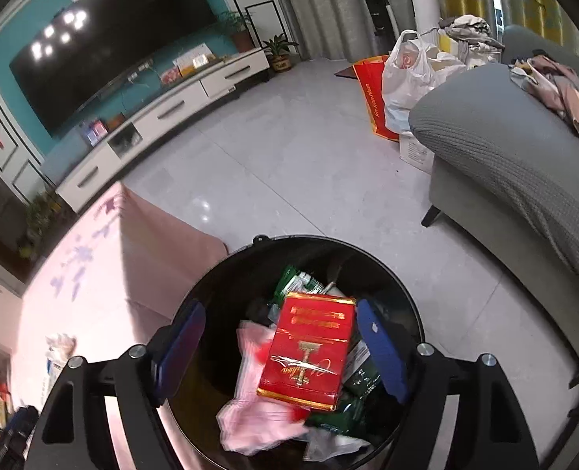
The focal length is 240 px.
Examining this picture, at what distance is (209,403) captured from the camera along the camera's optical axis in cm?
19.1

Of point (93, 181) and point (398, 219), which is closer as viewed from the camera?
point (398, 219)

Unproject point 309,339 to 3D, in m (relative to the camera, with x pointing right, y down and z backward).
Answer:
(0.014, 0.073, -0.159)

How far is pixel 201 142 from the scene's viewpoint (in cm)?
140.7

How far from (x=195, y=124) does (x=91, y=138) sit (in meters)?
0.859

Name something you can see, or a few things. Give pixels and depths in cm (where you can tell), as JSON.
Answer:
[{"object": "white plastic bag", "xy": [409, 73], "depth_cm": 50.0}, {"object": "red bag", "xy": [373, 93], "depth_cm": 79.0}, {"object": "grey sofa", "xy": [522, 160]}, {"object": "pink-clothed table", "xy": [90, 281], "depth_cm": 29.6}, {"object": "red box", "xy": [307, 352], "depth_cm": 15.3}, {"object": "white TV cabinet", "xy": [160, 112], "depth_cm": 144.2}]

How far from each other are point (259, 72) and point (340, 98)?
950mm

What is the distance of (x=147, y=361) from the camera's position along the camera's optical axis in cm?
6.2

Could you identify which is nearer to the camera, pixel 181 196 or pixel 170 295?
pixel 170 295

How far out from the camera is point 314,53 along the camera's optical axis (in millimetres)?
1923

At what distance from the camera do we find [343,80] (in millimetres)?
1446

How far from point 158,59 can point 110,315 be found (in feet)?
6.764

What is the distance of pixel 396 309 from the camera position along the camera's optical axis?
0.594 ft

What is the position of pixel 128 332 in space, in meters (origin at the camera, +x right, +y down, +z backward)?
(-0.186, 0.113, -0.219)

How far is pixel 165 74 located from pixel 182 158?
2.980 ft

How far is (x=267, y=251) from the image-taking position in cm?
23.2

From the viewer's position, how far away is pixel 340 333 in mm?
156

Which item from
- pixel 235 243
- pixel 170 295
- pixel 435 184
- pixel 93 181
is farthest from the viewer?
pixel 93 181
